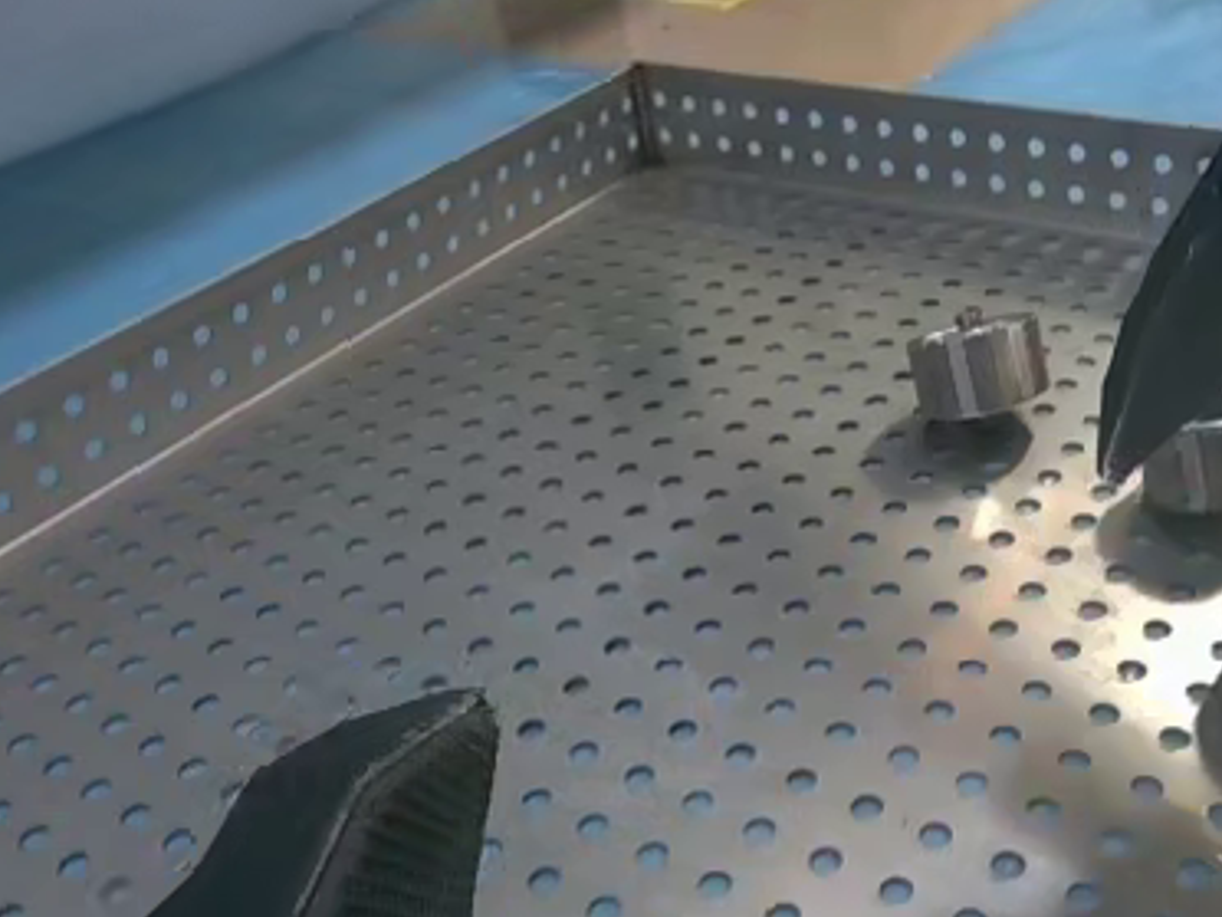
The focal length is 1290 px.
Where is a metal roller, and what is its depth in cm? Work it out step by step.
Location: (977, 369)
Endpoints: (915, 376), (1043, 347)
Size in the image = √((1043 − 915)² + (376 − 347)²) = 131 px
Actual size ≈ 3.5 cm
Depth = focal length × actual size / size in the image = 1290 × 3.5 / 131 = 34.5 cm
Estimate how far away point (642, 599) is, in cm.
30.9
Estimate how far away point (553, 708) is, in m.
0.281
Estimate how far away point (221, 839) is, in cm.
7.5
